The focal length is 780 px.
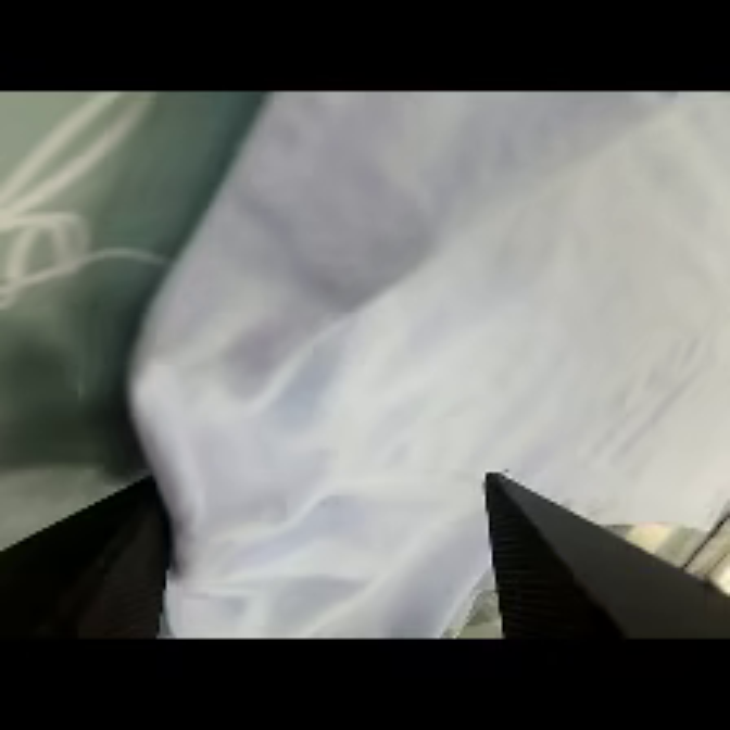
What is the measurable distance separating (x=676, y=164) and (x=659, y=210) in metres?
0.017

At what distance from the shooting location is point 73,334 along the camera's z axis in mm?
139

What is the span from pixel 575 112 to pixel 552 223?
0.112ft

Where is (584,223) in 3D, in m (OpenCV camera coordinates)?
(0.076, -0.048, 0.243)

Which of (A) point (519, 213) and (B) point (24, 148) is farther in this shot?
(A) point (519, 213)

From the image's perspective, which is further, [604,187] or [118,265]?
[604,187]

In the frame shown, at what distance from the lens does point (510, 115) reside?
0.626 ft

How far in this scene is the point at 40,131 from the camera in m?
0.117

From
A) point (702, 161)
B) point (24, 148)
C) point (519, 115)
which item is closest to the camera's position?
point (24, 148)

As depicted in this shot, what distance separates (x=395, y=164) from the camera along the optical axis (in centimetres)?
17.3

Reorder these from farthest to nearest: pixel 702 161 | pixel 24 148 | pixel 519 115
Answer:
pixel 702 161 > pixel 519 115 > pixel 24 148

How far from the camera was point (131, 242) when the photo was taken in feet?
0.448

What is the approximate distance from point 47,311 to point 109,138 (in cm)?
3.1

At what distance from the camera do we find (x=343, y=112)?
154 millimetres

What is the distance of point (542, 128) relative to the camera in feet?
0.664

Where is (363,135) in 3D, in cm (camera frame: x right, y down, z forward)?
(0.5, -5.0, 16.1)

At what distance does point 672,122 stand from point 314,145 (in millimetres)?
143

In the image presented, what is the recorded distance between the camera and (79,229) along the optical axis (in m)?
0.129

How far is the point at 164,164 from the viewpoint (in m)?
0.132

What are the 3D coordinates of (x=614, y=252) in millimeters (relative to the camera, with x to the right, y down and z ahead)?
(93, -42, 265)

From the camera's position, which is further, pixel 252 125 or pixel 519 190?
pixel 519 190

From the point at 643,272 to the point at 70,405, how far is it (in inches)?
8.65
